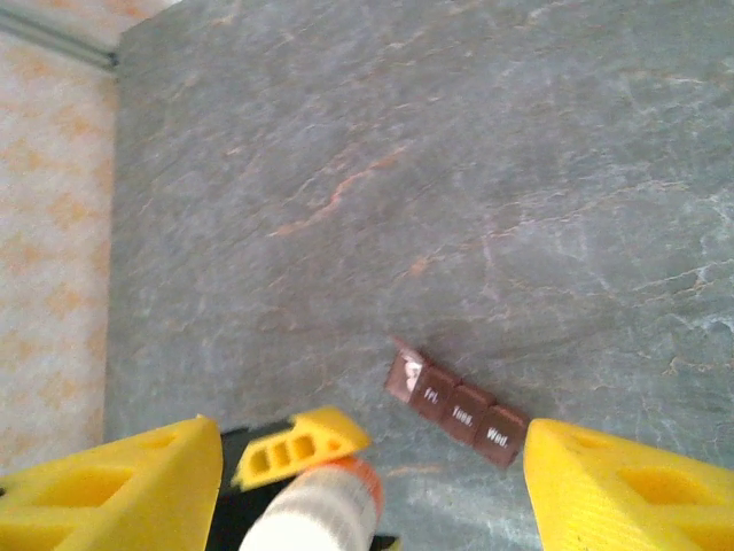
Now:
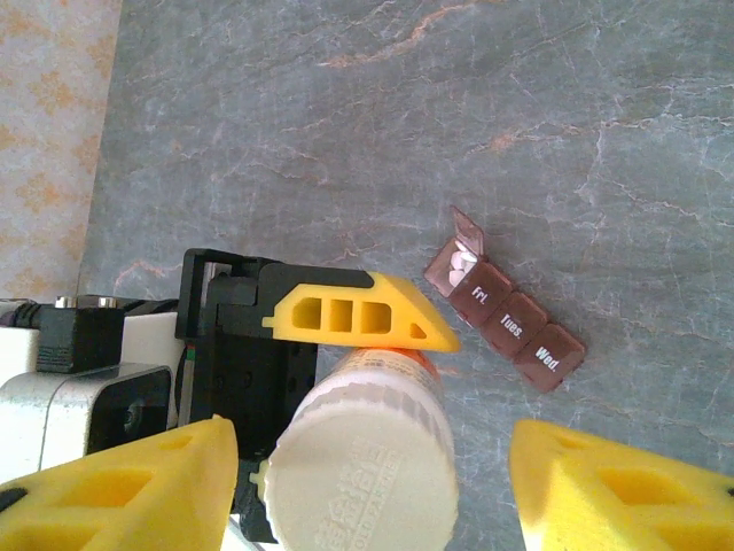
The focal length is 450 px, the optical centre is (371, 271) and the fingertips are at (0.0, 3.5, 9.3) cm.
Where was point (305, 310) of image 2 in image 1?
[257, 460]
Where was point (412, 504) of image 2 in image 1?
out of view
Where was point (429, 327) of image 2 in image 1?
[341, 439]
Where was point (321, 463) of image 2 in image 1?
out of view
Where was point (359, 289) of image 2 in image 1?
[287, 431]
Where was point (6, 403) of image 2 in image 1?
out of view
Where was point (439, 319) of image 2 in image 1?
[354, 430]
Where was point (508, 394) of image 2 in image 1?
[484, 476]
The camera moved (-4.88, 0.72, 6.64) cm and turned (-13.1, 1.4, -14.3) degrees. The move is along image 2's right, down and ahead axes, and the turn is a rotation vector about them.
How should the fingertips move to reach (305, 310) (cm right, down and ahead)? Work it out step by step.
Same point in image 1: (257, 460)
Lens distortion: small
Without the rotation = (257, 460) rotated by (13.1, -1.4, 14.3) degrees = (224, 317)
Shift in x = 224 - 305 = -81 px
Pixels from centre = 224 - 371 = -147 px
Depth = (focal length × move right - pixels from centre × move ahead) / shift = (450 × (-4.88) - (-147) × 6.64) / (-81) = (-2196 - (-976.08)) / (-81) = -1219.92 / (-81) = 15.1 cm
Right of the camera = (x - centre x) × depth / focal length = (305 - 371) × 15.1 / 450 = -2.2 cm
Down from the camera = (y - centre y) × depth / focal length = (310 - 271) × 15.1 / 450 = 1.3 cm
Offset = (right, down, depth) - fingertips = (-2.2, 1.3, 15.1) - (0.0, 3.5, 9.3) = (-2.2, -2.2, 5.8) cm
If I closed now, would that point be between the fingertips? no
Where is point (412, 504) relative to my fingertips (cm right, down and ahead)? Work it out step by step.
Same point in image 1: out of view, so can't triangulate
Depth by eye ≈ 8.8 cm
Right of the camera = (x - centre x) × depth / focal length = (412 - 371) × 8.8 / 450 = 0.8 cm
Down from the camera = (y - centre y) × depth / focal length = (504 - 271) × 8.8 / 450 = 4.6 cm
Offset = (right, down, depth) - fingertips = (0.8, 4.6, 8.8) - (0.0, 3.5, 9.3) = (0.8, 1.1, -0.5) cm
If I closed now, would that point be between the fingertips? yes
